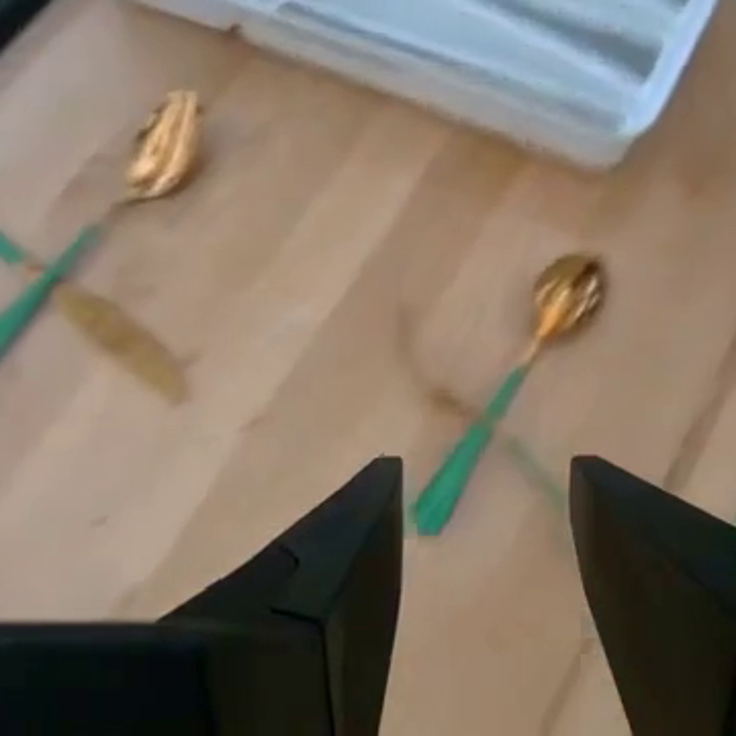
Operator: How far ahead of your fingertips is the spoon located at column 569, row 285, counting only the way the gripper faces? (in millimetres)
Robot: 242 mm
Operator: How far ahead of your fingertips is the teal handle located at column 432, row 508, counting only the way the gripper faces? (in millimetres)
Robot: 176 mm
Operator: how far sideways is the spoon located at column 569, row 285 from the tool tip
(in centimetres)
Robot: right: 6.5 cm
